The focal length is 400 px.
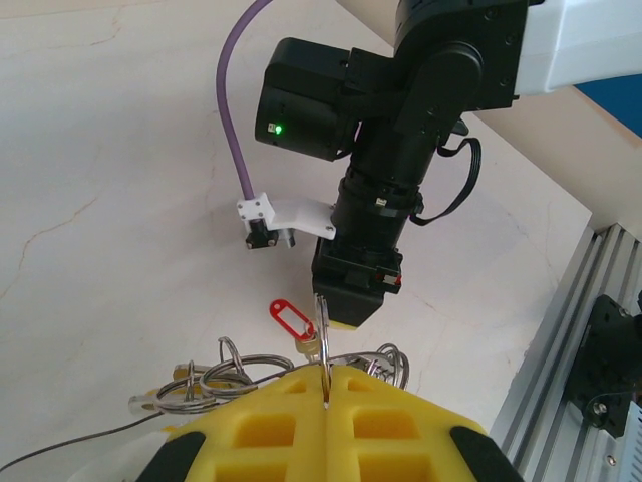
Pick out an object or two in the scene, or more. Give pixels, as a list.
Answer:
- keyring (321, 321)

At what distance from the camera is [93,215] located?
0.364 m

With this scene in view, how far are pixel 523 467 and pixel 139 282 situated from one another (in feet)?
1.316

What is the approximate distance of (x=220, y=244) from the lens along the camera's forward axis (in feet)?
1.296

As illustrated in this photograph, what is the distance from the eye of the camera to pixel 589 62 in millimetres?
202

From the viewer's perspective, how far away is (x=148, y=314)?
1.092 feet

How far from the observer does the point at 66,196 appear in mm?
365

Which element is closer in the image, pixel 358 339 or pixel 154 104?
pixel 358 339

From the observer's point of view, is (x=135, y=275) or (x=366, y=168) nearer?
(x=366, y=168)

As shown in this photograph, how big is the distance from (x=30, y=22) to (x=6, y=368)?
420 millimetres

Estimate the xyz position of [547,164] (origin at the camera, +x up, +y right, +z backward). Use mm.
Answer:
(141, 417, -724)

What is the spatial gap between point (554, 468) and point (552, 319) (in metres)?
0.186

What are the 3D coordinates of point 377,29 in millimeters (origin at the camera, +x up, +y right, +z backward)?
(435, 116, -810)

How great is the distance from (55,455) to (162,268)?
0.157 m

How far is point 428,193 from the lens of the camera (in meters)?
0.557

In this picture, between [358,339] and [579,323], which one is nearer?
[358,339]

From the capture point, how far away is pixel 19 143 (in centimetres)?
37.8

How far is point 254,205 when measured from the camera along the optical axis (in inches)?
11.85
